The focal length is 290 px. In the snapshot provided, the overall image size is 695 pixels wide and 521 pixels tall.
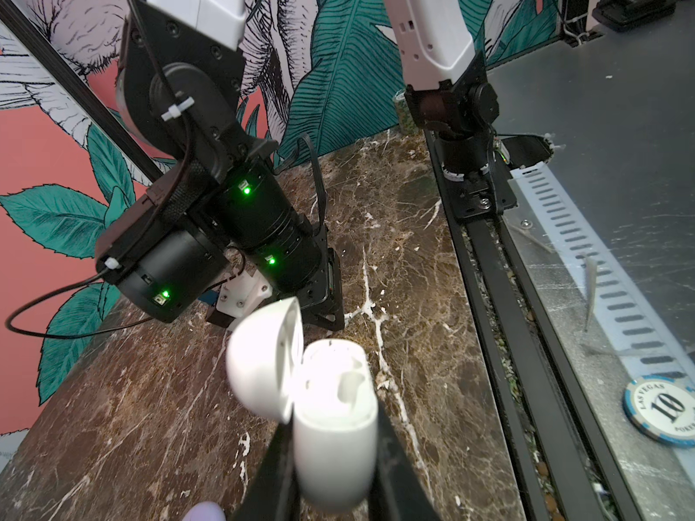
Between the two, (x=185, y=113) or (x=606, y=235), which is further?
(x=606, y=235)

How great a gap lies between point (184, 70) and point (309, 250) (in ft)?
0.48

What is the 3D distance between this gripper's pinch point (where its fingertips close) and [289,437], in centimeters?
2.0

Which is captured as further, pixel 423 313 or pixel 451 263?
pixel 451 263

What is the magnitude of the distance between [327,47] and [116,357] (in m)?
0.69

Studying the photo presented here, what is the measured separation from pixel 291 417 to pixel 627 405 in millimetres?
254

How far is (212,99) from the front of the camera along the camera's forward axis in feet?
0.50

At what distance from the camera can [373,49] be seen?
600 millimetres

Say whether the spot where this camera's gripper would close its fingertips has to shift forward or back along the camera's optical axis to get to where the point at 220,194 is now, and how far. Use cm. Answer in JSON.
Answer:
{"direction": "forward", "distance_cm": 9.7}

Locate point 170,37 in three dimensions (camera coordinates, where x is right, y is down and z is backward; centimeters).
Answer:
(-9.0, -10.6, -14.2)

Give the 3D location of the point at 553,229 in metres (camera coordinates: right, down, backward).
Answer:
(0.223, -0.032, -0.329)

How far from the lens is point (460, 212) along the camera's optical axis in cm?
38.4

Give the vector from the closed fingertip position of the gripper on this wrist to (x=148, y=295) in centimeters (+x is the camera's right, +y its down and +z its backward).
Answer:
(-12.1, -2.8, -8.3)

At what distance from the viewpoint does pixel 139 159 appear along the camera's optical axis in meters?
0.80

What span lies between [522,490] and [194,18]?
34.6 centimetres

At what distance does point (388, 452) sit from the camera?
2.92 inches

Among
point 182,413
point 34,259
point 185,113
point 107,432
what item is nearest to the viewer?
point 185,113

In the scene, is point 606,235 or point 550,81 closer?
point 606,235

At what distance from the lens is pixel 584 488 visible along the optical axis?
0.21 metres

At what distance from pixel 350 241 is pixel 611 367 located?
0.31 metres

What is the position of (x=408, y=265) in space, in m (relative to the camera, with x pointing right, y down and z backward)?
(0.077, 0.005, -0.377)

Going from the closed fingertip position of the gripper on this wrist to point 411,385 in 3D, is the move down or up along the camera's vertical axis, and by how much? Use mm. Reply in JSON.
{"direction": "down", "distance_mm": 64}

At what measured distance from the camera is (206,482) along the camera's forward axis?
11.91 inches

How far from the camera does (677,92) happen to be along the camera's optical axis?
0.38 m

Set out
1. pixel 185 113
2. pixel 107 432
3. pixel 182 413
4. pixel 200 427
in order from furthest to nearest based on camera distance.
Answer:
pixel 107 432, pixel 182 413, pixel 200 427, pixel 185 113

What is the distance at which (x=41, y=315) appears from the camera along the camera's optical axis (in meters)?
0.55

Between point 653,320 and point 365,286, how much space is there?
26.0 centimetres
